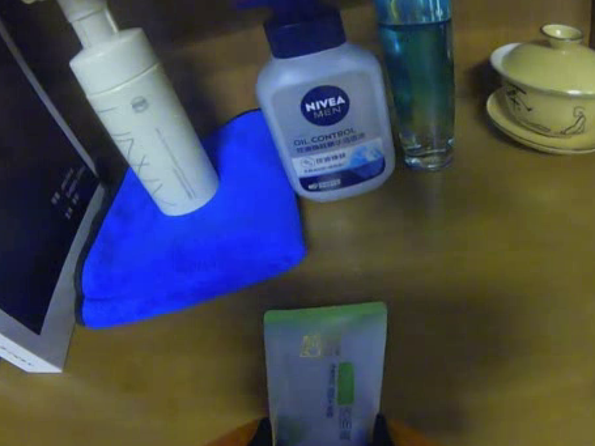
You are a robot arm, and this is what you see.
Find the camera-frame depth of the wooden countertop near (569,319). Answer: 16.3 cm
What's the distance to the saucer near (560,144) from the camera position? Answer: 22.2 cm
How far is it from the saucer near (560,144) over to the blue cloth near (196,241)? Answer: 22.3 cm
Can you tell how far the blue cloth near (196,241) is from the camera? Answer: 22.6 cm
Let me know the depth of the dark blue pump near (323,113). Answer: 20.5 cm
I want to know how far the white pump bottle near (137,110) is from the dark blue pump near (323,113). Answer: 9.6 cm
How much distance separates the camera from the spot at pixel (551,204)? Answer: 21.1 cm
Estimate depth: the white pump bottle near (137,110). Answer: 20.6 cm
